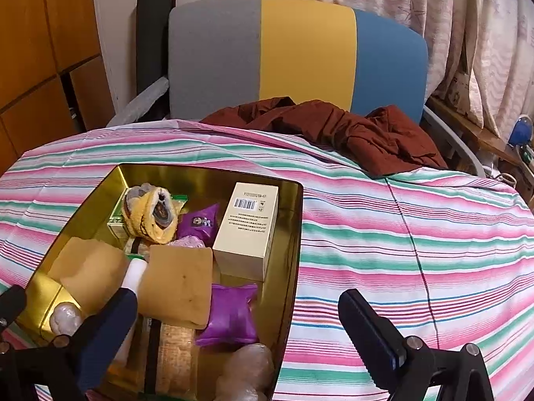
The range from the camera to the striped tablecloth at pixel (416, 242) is 11 in.
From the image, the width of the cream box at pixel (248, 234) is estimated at 2 in.
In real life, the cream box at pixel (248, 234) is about 4 in long.
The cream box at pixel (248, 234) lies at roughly 9 in from the camera.
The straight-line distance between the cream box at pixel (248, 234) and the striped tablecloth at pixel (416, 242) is 10 in.
